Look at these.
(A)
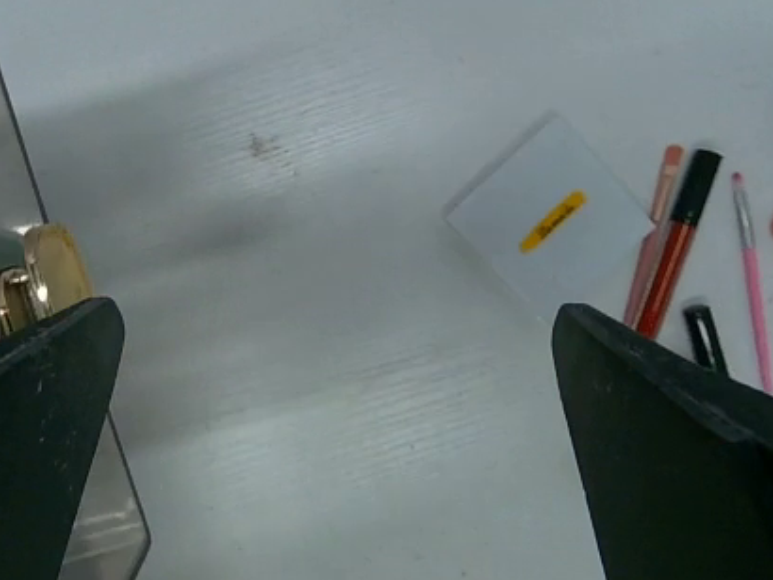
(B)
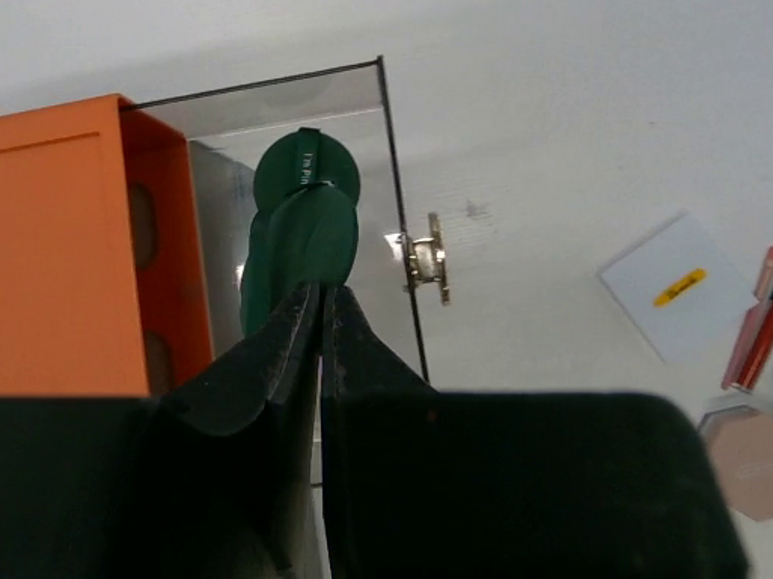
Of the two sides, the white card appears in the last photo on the right.
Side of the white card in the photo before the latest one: right.
